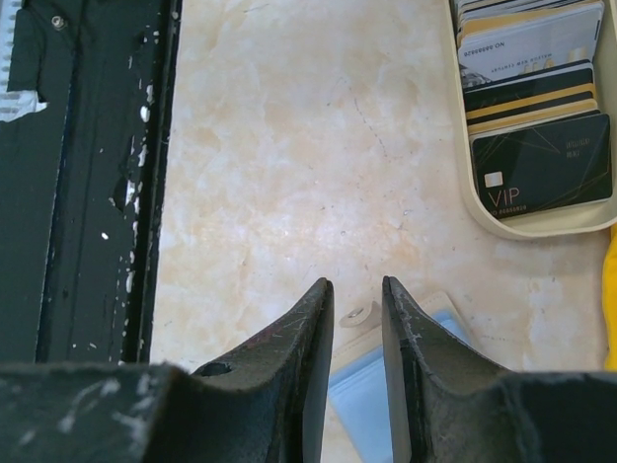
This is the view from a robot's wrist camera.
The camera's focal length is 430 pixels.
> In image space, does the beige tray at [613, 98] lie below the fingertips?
no
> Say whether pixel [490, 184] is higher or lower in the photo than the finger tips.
higher
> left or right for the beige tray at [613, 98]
right
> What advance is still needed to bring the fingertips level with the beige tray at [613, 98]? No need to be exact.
approx. 15 centimetres
